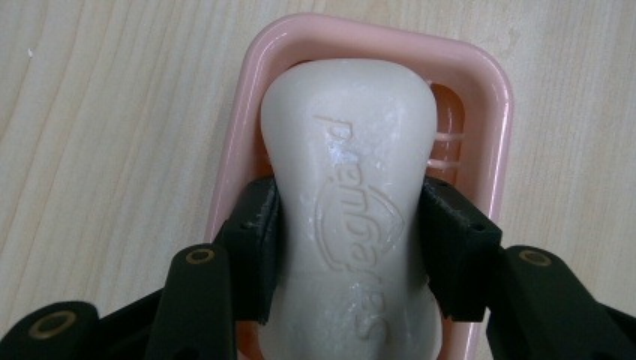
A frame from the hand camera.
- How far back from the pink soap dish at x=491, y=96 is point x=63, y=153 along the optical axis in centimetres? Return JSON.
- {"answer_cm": 3.1}
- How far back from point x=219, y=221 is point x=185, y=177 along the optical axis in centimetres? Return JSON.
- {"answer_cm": 4.2}
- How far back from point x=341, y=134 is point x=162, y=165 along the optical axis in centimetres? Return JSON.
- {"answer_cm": 5.8}
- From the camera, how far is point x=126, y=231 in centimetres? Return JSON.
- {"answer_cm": 12.9}
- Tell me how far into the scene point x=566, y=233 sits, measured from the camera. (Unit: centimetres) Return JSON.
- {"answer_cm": 13.0}
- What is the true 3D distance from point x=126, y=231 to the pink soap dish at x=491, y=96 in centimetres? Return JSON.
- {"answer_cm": 14.1}
